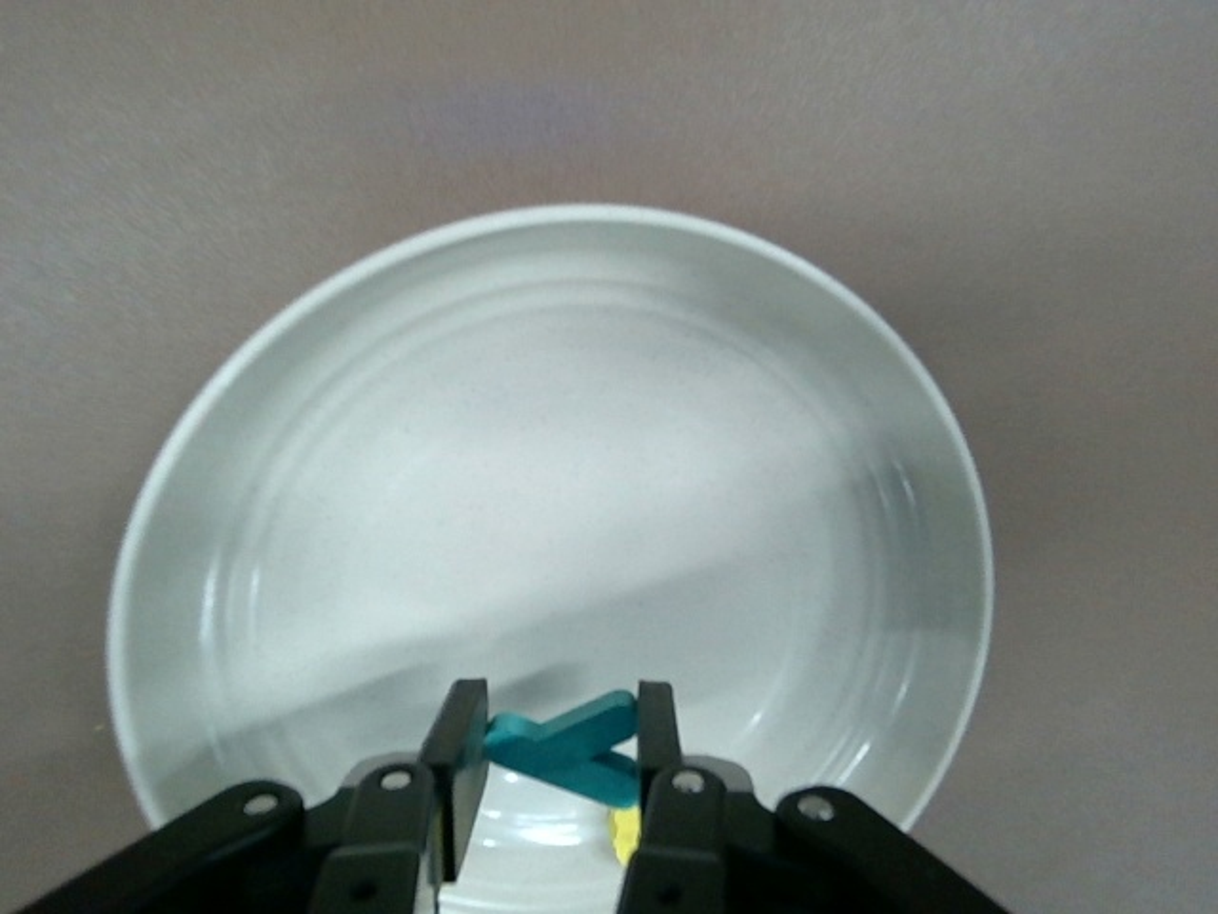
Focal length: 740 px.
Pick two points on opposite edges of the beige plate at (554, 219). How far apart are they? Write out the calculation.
Actual size ≈ 18.1 cm
Edges: (136, 513), (983, 515)
Size in pixels = √((983 − 136)² + (515 − 513)²) = 847 px
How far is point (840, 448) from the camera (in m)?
0.179
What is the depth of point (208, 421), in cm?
13.9
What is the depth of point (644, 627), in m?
0.188
